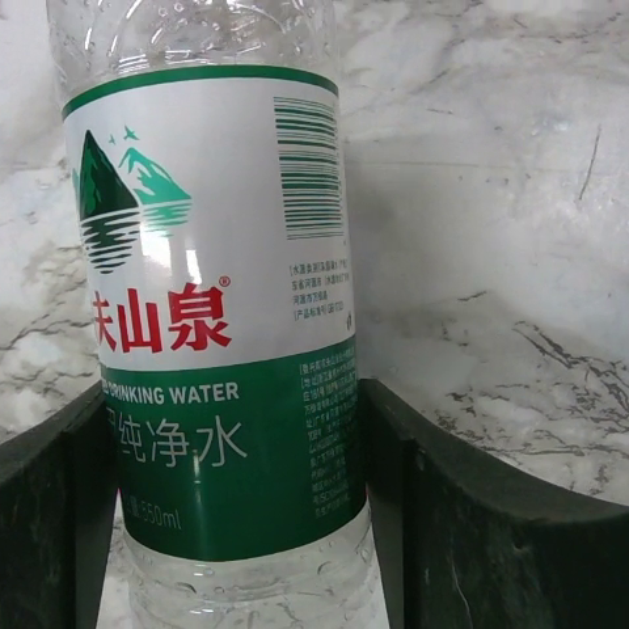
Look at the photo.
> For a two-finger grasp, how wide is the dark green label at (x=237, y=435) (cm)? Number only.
4.9
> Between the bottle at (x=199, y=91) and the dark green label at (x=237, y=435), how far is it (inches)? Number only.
2.5
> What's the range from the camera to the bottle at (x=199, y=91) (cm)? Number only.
10.0
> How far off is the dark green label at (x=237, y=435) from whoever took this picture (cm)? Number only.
10.6
